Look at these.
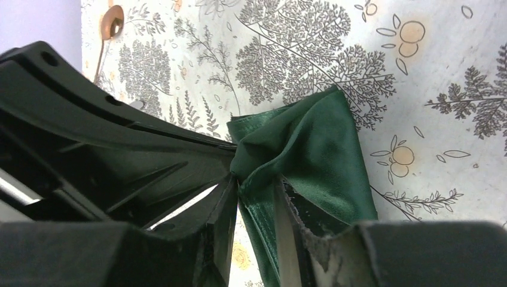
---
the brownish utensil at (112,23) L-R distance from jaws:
left 200 millimetres
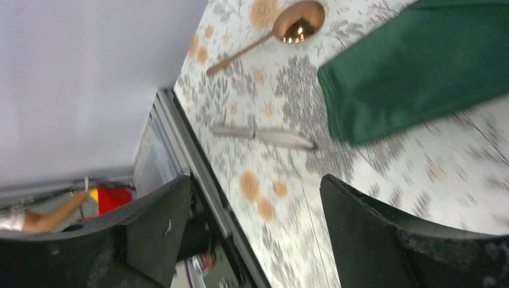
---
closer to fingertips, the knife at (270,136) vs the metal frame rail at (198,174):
the knife
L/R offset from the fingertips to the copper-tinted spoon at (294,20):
right 38 millimetres
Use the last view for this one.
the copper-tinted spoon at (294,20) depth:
260 millimetres
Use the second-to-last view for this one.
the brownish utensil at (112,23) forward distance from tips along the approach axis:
279 millimetres
